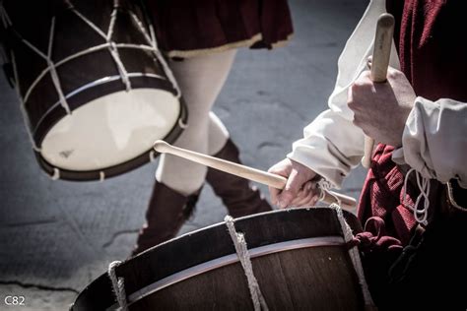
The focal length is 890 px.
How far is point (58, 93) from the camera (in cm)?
190.4
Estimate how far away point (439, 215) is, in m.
1.504
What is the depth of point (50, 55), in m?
1.940
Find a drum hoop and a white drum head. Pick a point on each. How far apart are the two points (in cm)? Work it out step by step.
Drum hoop: pixel (119, 166), depth ~ 215.1 cm
White drum head: pixel (110, 130), depth ~ 213.9 cm
Offset in the image plane ~ 9.0 cm
Depth offset = 215.1 - 213.9 = 1.2 cm
Distance = sqrt(offset in the image plane**2 + depth offset**2) = sqrt(9.0**2 + 1.2**2) = 9.1 cm
